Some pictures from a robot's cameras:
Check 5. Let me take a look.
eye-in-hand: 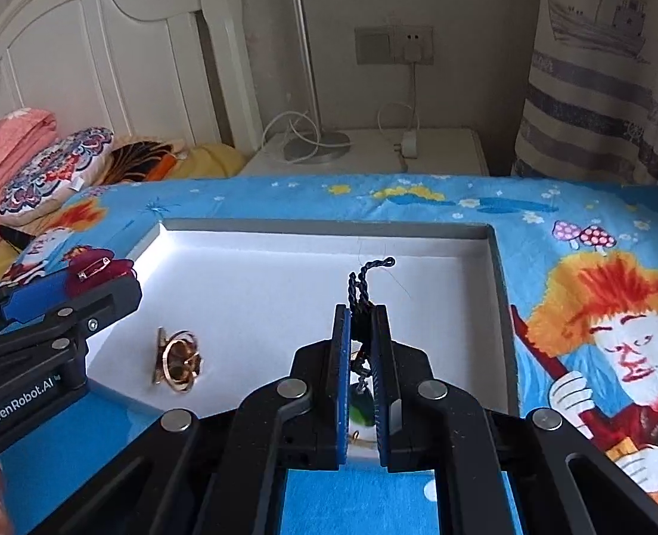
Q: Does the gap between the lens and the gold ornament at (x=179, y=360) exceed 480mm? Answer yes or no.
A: No.
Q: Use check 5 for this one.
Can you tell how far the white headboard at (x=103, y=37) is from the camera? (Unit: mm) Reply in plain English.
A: 762mm, roughly.
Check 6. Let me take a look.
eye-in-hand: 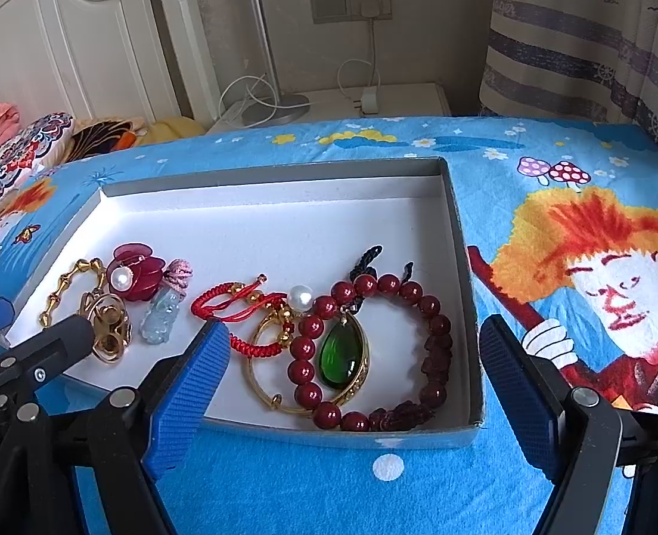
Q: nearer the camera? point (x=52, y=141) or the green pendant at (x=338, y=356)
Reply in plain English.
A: The green pendant at (x=338, y=356) sits closer.
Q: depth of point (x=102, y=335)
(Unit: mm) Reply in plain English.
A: Roughly 191mm.
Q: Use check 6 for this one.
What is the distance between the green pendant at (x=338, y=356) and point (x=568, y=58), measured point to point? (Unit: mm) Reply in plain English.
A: Around 504mm, point to point.
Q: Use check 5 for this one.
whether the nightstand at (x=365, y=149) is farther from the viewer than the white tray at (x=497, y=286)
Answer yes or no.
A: Yes.
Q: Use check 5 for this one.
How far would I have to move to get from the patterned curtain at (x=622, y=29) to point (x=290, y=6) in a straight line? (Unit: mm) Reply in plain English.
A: approx 690mm
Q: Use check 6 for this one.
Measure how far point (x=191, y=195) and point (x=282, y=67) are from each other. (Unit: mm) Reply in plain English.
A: Just about 650mm.
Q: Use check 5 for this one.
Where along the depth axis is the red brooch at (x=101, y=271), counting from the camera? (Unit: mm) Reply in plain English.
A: 171mm, roughly.
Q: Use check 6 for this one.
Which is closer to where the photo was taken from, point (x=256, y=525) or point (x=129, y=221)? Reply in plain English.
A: Should be point (x=256, y=525).
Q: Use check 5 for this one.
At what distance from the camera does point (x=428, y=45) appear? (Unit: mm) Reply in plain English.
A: About 684mm from the camera.
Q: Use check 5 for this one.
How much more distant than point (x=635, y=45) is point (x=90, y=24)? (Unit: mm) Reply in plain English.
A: 429mm behind.
